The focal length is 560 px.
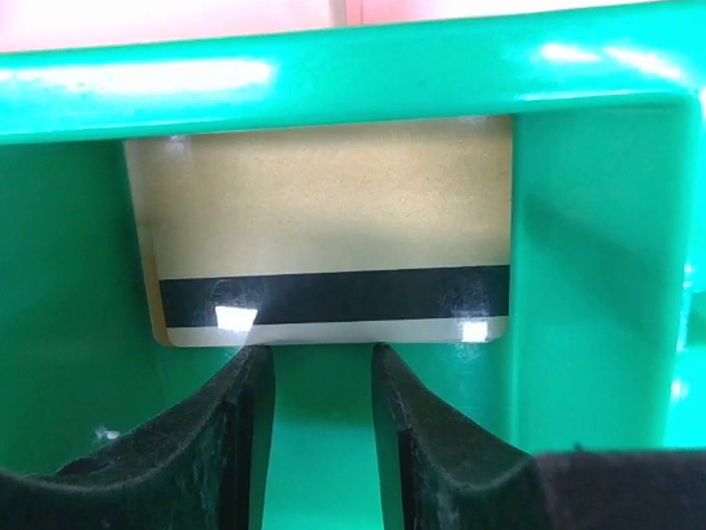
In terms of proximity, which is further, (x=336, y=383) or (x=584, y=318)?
(x=336, y=383)

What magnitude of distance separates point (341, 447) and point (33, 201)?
10.2cm

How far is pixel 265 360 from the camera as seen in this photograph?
0.437 feet

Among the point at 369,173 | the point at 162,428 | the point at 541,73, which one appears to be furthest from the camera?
the point at 369,173

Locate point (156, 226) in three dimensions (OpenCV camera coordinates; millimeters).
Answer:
(-49, -10, 140)

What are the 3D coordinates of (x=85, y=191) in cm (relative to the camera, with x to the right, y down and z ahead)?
(-5.7, -1.6, 11.9)

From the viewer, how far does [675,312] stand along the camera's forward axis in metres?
0.07

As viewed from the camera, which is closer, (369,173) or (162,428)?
(162,428)

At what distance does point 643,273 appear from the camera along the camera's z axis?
2.89 inches

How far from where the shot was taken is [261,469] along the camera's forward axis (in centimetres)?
12.6

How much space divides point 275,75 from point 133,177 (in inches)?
3.42

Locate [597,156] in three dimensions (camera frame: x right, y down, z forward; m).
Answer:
(0.037, -0.016, 0.085)

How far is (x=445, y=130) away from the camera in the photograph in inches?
5.01

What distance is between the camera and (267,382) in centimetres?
13.4

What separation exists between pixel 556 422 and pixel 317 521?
0.09 metres

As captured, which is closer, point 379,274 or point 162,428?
point 162,428

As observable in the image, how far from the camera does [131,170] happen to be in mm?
137

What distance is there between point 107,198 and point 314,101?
0.08 metres

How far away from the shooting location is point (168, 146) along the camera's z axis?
134 mm

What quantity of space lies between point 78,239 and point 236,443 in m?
0.06

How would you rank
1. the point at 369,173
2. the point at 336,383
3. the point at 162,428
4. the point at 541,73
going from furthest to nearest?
the point at 336,383 → the point at 369,173 → the point at 162,428 → the point at 541,73

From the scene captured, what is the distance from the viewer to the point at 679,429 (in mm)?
71

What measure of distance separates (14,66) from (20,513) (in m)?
0.05
